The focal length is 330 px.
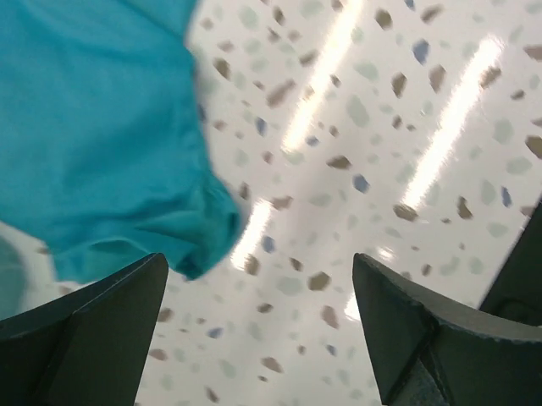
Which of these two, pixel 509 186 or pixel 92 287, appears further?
pixel 509 186

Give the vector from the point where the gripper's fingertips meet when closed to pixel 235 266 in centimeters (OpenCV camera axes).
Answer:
(-3.1, 3.3, 16.7)

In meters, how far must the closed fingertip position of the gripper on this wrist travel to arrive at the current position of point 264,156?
0.170

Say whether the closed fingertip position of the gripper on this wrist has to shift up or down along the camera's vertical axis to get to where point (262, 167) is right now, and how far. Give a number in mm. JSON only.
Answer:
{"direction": "up", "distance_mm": 59}

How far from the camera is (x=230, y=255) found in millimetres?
316

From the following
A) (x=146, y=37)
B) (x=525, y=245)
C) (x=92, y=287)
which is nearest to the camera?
(x=92, y=287)

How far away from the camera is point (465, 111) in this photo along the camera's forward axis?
0.891 feet

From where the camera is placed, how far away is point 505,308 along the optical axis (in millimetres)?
273

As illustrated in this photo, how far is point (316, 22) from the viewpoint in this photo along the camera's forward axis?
11.31 inches

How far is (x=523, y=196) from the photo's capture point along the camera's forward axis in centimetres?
26.8

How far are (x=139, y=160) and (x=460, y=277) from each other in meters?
0.312

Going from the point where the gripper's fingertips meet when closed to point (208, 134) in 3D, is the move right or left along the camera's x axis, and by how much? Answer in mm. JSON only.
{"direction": "left", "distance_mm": 56}

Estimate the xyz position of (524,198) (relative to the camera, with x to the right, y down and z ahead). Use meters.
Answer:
(0.204, -0.006, 0.268)

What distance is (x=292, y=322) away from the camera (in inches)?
12.20

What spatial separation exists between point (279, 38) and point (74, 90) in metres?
0.212

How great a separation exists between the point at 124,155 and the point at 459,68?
311 mm

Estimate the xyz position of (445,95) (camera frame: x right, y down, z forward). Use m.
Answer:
(0.142, -0.093, 0.273)

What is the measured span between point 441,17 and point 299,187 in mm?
184

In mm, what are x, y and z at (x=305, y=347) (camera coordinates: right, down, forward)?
(27, 133, 309)

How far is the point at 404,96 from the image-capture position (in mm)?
279

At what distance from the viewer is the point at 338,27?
28.4 centimetres

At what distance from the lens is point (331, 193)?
0.295 m

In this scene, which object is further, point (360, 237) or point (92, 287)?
point (360, 237)

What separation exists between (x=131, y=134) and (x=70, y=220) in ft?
0.356

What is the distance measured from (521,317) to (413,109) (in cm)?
19.3

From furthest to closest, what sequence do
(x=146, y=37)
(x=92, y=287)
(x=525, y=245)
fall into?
1. (x=146, y=37)
2. (x=525, y=245)
3. (x=92, y=287)
